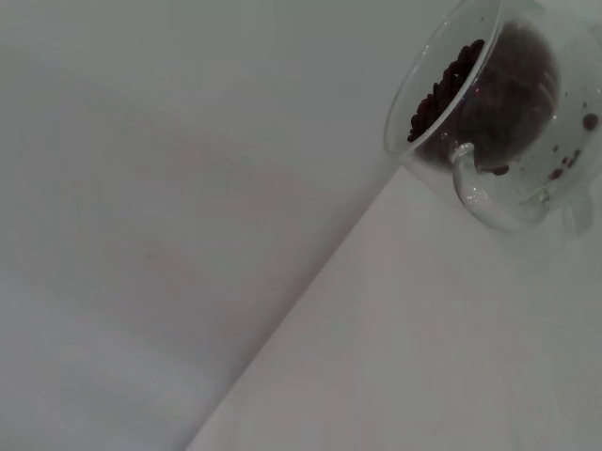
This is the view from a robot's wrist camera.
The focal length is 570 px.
In this picture, how far from the camera is the point at (577,223)? Give it in inches. Just the number. Answer: 10.2
In this picture, how far from the camera is the point at (83,186)? Give it in inches. Just the number. Answer: 20.1
In this picture, how far from the camera is the point at (312,118)? Give it in inches. Just the number. Answer: 19.2
In this picture, how far from the camera is the point at (179,314)? Give it in inches. Just the number. Answer: 23.6
In this picture, how far from the camera is the point at (486,178)? Give it in inches. Just the number. Answer: 10.5
In this picture, how far from the camera is the point at (336,202)? Give it in inches. Just the number. Answer: 20.9
